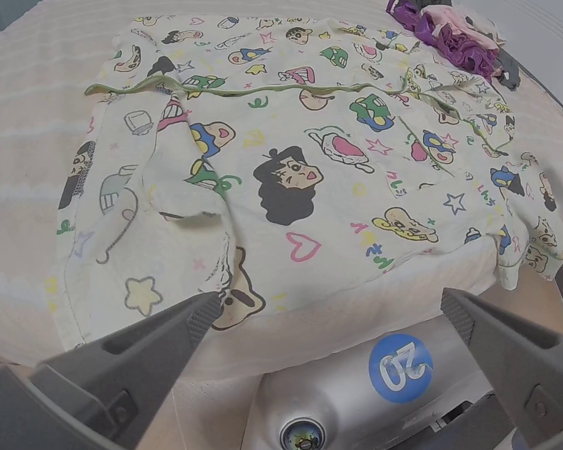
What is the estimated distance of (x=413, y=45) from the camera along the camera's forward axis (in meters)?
0.30

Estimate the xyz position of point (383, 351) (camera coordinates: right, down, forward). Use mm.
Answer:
(130, 179, 290)

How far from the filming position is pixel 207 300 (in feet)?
0.32

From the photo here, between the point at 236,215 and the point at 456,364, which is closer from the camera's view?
the point at 236,215

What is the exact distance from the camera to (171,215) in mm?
148

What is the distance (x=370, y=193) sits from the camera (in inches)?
6.89

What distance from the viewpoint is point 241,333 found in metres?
0.14

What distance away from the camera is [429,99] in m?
0.24

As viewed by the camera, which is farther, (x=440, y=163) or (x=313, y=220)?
(x=440, y=163)

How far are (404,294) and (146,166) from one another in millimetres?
220

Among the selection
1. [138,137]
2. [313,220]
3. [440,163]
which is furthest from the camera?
[440,163]

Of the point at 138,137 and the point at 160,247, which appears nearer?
the point at 160,247

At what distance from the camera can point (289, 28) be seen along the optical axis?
285mm

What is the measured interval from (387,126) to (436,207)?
10.3 centimetres

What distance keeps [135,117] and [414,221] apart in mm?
258

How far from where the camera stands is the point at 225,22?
289mm

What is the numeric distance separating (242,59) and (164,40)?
137mm

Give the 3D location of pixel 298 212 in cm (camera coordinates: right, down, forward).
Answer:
(1.1, -0.8, 15.9)

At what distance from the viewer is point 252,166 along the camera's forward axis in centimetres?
17.0

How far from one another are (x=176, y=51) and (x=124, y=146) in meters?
0.17

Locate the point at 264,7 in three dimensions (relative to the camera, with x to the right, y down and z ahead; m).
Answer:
(-0.058, -0.434, 0.358)

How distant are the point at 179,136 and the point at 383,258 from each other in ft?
0.59

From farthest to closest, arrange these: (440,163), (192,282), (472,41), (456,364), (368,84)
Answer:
1. (472,41)
2. (456,364)
3. (368,84)
4. (440,163)
5. (192,282)
